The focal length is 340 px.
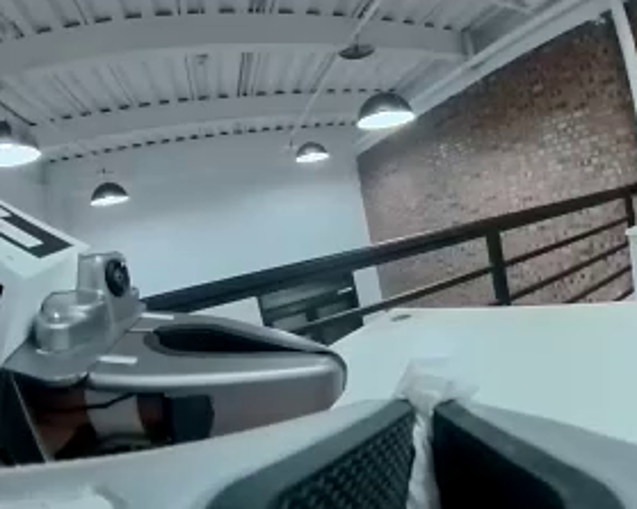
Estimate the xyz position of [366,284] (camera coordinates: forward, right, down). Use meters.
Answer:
(6.431, 0.870, 0.561)

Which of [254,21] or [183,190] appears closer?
[254,21]

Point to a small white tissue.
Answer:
[421,494]

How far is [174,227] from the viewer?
5424 mm

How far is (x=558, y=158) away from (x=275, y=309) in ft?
16.23

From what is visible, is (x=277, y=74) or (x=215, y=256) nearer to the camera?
(x=277, y=74)

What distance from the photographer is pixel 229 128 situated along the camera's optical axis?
539.7 centimetres

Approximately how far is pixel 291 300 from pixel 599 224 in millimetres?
4927

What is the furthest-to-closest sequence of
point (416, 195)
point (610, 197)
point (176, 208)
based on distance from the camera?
point (176, 208), point (416, 195), point (610, 197)

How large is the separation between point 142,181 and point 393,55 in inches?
160.80

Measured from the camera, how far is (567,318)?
66.3 cm

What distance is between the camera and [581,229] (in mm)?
2380

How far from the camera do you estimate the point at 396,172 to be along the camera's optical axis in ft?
16.80

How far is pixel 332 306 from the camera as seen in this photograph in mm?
6329

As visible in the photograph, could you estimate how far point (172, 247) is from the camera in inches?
213.39

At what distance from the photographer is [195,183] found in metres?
5.47

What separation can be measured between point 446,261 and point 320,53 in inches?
118.26

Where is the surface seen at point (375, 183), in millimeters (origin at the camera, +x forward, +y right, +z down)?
(5813, 945, -1215)
